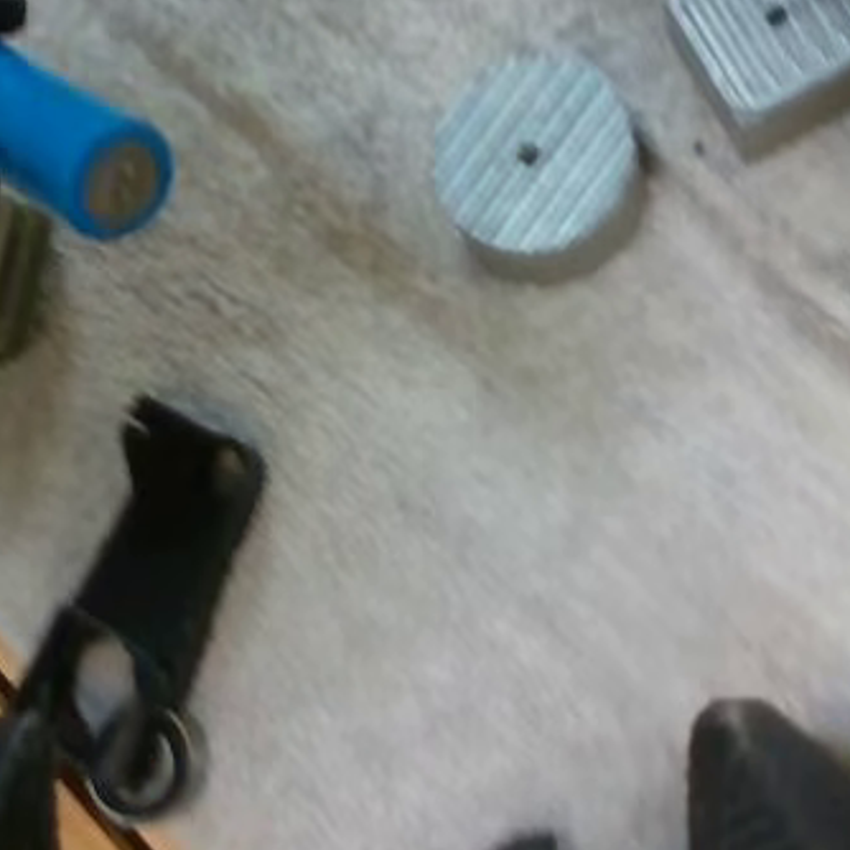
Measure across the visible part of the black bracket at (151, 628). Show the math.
Physical span ≈ 9.5 cm
Edges: (89, 785), (228, 435)
Span in the image = √((228 − 89)² + (785 − 435)²) = 377 px
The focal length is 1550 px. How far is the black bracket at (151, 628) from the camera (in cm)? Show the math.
Distance = focal length × physical span / span in the image = 1550 × 9.5 / 377 = 39.1 cm
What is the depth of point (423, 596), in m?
0.39
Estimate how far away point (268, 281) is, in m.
0.42
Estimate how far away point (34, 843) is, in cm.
10.6
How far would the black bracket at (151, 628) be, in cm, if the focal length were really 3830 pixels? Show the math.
Distance = focal length × physical span / span in the image = 3830 × 9.5 / 377 = 96.5 cm
